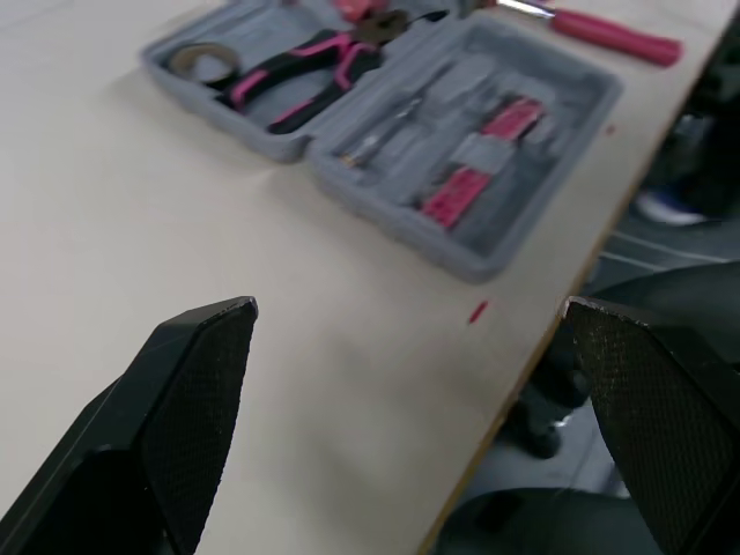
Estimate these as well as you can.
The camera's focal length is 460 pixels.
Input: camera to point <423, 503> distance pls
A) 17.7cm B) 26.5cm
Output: A
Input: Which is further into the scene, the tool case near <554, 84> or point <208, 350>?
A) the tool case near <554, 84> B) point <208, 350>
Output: A
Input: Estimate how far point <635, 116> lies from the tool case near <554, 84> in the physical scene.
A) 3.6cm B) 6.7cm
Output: B
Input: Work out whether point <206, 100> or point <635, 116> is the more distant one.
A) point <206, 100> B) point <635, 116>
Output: B
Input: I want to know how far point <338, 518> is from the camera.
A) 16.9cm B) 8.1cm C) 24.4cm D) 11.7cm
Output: A
